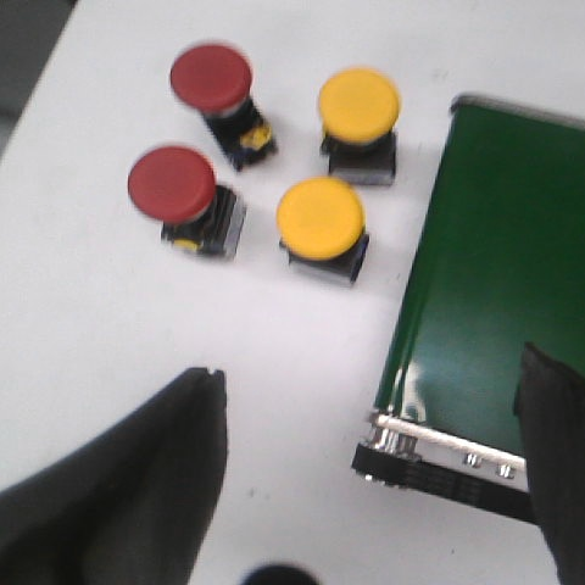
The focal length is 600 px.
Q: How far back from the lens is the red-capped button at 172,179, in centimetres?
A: 26.6 centimetres.
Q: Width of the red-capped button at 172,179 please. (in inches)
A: 1.5 inches.
